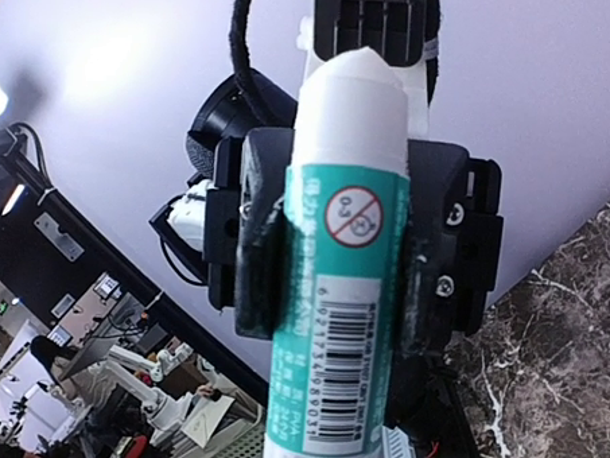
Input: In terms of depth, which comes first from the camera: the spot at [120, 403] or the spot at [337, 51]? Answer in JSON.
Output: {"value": "spot at [337, 51]"}
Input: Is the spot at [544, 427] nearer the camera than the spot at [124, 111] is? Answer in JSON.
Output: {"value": true}
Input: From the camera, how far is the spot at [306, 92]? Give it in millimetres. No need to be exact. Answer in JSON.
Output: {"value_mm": 83}
